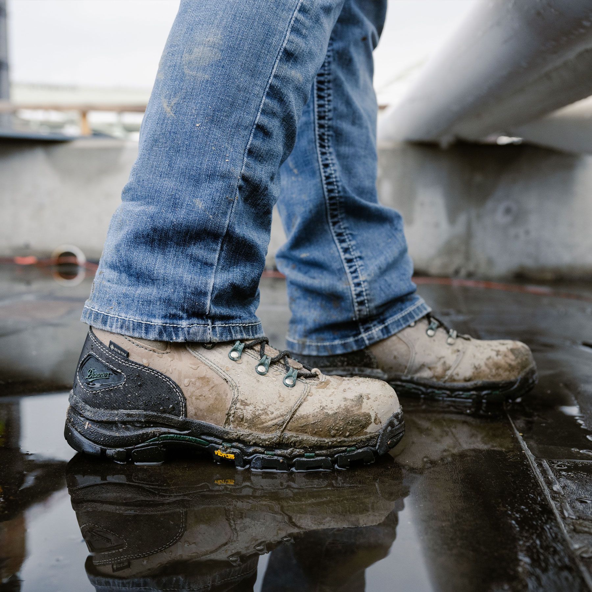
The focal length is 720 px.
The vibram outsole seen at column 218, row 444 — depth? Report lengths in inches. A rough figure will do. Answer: approximately 26 in
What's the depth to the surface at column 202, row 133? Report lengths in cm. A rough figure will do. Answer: approximately 62 cm
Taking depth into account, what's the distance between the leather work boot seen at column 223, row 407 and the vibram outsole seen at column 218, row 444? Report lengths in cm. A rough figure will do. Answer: approximately 3 cm
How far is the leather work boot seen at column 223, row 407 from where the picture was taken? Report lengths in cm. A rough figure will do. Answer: approximately 65 cm
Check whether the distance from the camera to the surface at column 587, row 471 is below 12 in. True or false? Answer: false
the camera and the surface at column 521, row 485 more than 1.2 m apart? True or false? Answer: false
